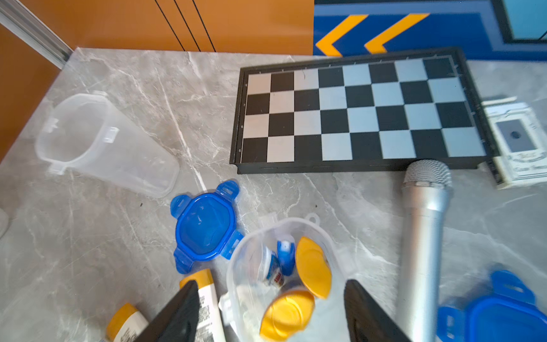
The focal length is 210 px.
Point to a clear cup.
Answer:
[234,274]

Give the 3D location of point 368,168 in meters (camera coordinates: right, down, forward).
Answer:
(0.125, -0.003, 0.282)

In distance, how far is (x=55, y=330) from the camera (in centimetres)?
28.2

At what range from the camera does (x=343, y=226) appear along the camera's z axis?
0.27 m

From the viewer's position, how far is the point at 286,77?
0.32 m

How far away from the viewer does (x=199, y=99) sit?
0.39 meters

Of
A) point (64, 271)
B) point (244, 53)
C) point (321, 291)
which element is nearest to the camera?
point (321, 291)

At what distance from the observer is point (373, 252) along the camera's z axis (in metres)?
0.26

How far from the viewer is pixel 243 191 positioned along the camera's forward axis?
12.23 inches

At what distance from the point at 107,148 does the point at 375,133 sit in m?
0.30

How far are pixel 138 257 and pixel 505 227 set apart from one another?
0.46 m

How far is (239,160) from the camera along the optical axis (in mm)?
287

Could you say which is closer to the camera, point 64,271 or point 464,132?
point 464,132

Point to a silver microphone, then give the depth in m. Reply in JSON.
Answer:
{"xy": [422, 247], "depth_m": 0.224}

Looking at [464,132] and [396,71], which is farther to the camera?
[396,71]

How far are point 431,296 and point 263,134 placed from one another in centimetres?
24.7

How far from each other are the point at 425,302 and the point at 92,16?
27.13 inches

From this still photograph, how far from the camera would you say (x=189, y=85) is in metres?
0.40

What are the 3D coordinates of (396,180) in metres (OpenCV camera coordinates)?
(0.163, 0.011, 0.285)
